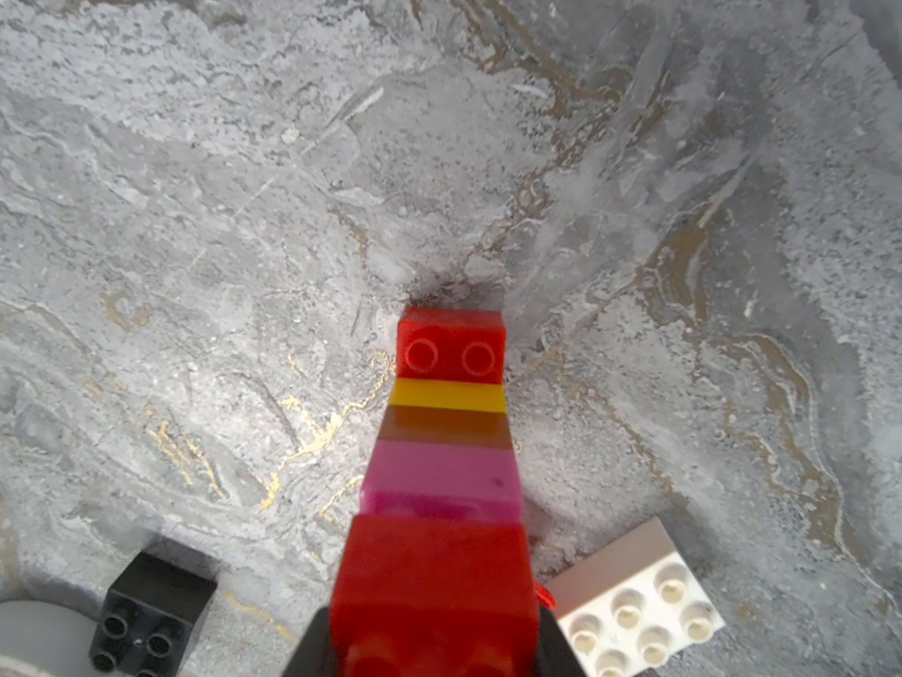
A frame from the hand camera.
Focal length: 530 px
<question>What's the actual width across the black brick at (x=150, y=616)? (Unit: cm)</question>
<answer>3.0 cm</answer>
<question>From this vantage point, how far off is the white brick at (x=634, y=620)? (Unit: cm)</question>
<answer>16.7 cm</answer>
<question>Tell me the distance from the camera to the black brick at (x=150, y=616). (Unit: cm)</question>
<answer>17.6 cm</answer>
